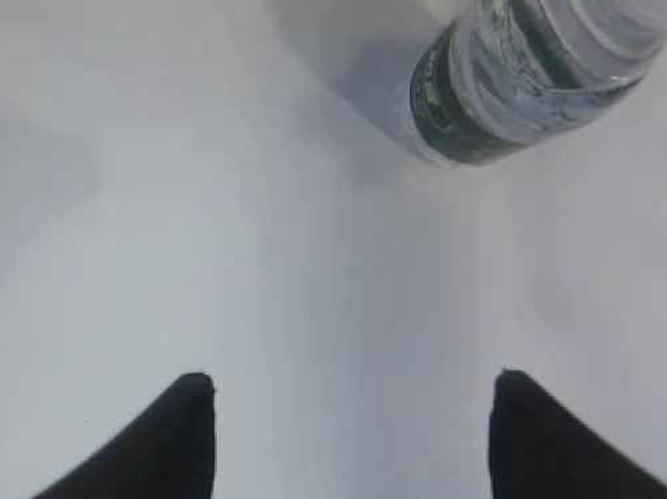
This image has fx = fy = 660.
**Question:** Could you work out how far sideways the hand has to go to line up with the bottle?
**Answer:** right: 5.9 cm

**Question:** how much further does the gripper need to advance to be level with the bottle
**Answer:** approximately 8.8 cm

